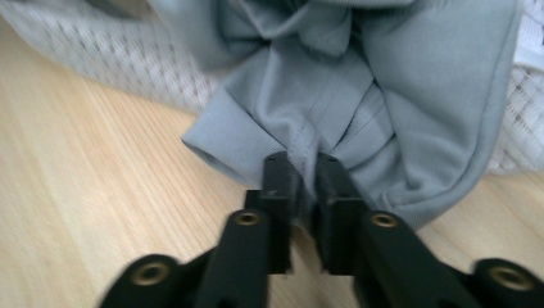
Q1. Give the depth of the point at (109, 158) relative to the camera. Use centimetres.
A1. 12.4 cm

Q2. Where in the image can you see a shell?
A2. Not in frame

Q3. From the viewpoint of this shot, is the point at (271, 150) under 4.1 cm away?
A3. No

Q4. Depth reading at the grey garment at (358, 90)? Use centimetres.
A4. 10.5 cm

